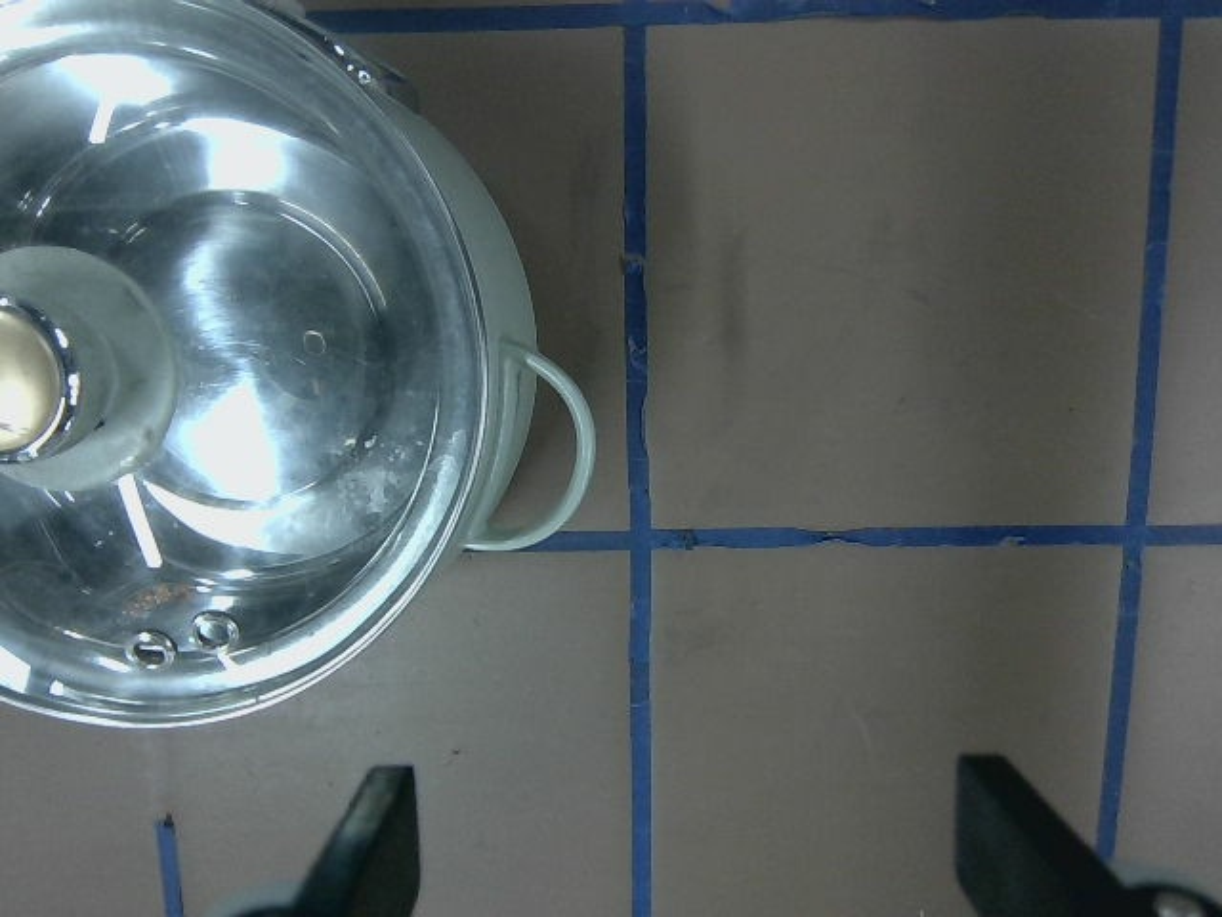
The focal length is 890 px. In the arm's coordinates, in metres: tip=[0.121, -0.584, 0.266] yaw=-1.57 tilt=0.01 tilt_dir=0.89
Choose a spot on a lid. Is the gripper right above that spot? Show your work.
Lid: at (243, 363)
Spot straight below the gripper: (650, 528)
Offset right in the picture ~ -0.160 m
Offset up in the picture ~ 0.081 m
Picture right, in the arm's axes = (cos(yaw), sin(yaw)) = (cos(-1.57), sin(-1.57)) = (0.001, -1.000)
Picture up, in the arm's axes = (-sin(yaw), cos(yaw)) = (1.000, 0.001)
Move = offset right * picture right + offset up * picture up = -0.160 * (0.001, -1.000) + 0.081 * (1.000, 0.001) = (0.081, 0.160) m
New position = tip + move = (0.121, -0.584) + (0.081, 0.160) = (0.202, -0.424) m
Distance to move = sqrt(0.081**2 + 0.160**2) = 0.179 m
Lined up (within 0.02 m)? 0.179 >= 0.02, so no
